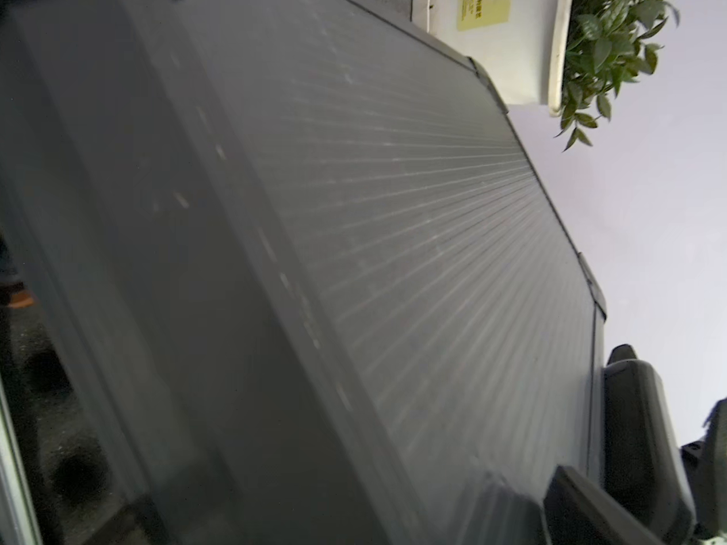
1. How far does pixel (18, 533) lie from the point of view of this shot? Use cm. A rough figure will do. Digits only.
17
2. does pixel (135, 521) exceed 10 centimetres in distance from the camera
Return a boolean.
False
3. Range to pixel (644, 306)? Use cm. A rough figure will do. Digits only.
56
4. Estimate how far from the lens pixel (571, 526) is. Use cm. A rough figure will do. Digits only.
9
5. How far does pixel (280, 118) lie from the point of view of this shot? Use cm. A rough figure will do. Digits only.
8
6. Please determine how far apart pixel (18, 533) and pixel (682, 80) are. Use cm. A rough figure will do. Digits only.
71
